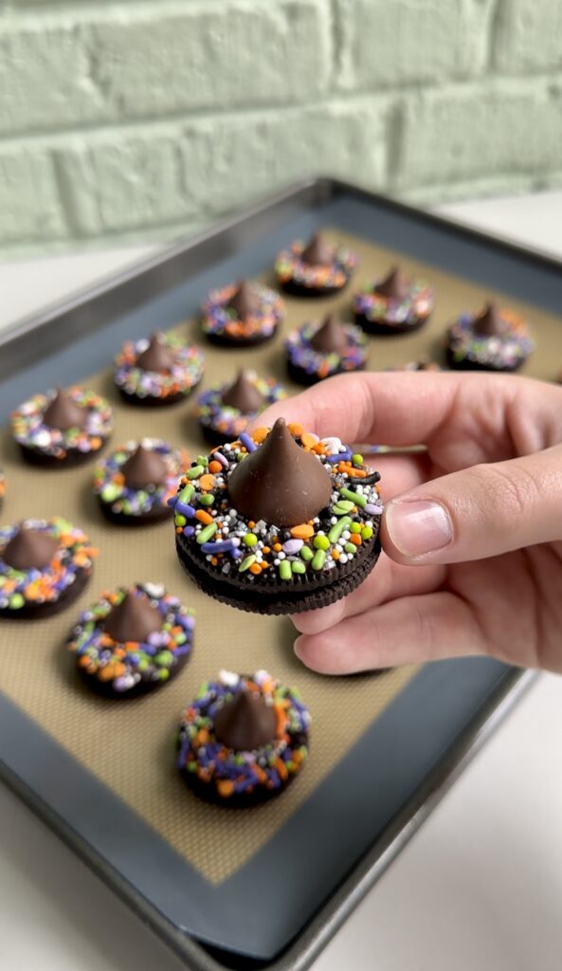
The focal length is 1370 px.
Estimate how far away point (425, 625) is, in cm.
37.2
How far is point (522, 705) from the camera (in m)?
0.391
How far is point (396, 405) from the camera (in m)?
0.382
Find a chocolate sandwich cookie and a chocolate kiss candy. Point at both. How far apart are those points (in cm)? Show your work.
Chocolate sandwich cookie: pixel (279, 522), depth ≈ 29.8 cm
Chocolate kiss candy: pixel (280, 482), depth ≈ 29.4 cm
Offset across the image ≈ 0.9 cm
Depth offset = 29.8 - 29.4 = 0.4 cm
Total distance = √(offset across the image² + depth offset²) = √(0.9² + 0.4²) = 1.0 cm
